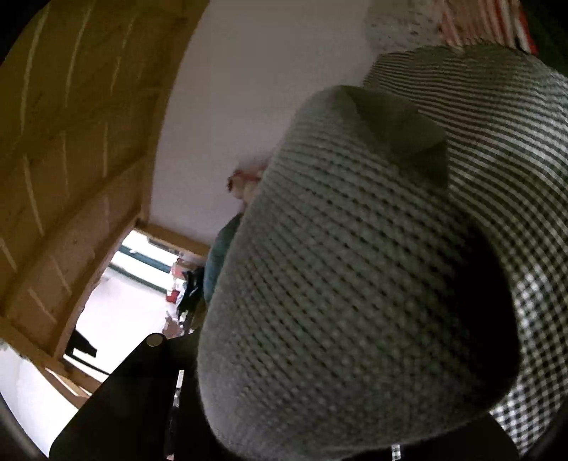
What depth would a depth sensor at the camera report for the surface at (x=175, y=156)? 1102 millimetres
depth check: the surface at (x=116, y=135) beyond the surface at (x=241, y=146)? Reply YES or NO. NO
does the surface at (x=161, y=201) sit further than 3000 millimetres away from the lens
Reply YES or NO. NO
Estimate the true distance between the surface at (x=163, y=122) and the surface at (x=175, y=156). 226 millimetres
